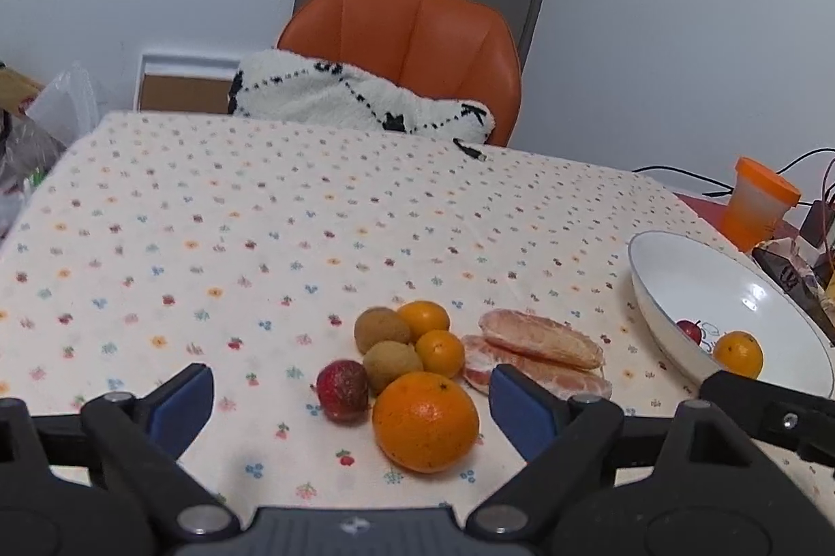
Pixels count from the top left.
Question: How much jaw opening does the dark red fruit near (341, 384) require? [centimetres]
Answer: 2.2 cm

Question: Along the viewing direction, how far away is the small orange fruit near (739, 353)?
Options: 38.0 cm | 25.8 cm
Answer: 25.8 cm

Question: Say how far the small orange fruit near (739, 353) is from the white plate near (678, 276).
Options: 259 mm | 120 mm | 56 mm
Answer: 120 mm

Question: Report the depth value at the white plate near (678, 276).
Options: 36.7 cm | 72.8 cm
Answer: 36.7 cm

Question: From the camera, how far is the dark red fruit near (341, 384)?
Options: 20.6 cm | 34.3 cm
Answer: 20.6 cm

